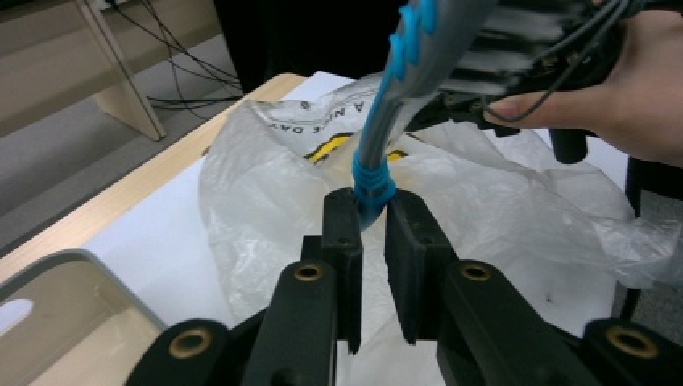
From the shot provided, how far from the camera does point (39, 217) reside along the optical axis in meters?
1.410

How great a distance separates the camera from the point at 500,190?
40.8 cm

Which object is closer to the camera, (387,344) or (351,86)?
(387,344)

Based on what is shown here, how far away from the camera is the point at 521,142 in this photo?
0.425 metres

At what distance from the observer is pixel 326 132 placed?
1.413 feet

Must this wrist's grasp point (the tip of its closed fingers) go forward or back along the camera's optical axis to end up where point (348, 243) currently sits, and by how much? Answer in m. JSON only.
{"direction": "back", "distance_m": 0.034}

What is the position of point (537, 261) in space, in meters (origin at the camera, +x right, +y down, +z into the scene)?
(0.192, 0.067, 0.341)

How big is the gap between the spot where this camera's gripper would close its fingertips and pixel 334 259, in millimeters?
38

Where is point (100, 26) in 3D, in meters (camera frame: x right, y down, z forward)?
(-0.926, -0.644, 1.335)

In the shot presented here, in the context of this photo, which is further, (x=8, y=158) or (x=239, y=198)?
(x=8, y=158)

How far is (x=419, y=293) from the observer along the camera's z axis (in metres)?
0.077

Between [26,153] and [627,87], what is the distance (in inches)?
91.92

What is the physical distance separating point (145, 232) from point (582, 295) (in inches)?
18.14

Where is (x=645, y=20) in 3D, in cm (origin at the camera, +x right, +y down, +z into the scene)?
(16.0, -9.1, 18.3)

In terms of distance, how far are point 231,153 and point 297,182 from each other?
102 mm

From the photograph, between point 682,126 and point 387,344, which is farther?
point 387,344

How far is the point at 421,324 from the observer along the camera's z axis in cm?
8.0

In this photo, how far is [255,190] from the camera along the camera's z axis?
293mm

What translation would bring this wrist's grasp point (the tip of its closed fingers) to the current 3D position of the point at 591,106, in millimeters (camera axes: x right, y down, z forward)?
(129, -55, 78)

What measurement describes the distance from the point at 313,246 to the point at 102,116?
2327mm

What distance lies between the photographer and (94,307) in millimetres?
322

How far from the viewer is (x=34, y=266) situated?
0.905 ft

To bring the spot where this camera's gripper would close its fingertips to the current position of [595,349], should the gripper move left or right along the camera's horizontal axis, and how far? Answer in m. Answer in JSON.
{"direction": "right", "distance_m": 0.030}

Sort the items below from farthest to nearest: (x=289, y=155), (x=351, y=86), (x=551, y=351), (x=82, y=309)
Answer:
1. (x=351, y=86)
2. (x=82, y=309)
3. (x=289, y=155)
4. (x=551, y=351)

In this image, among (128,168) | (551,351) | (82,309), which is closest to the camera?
(551,351)

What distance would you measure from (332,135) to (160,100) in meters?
1.849

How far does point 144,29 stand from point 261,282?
60.39 inches
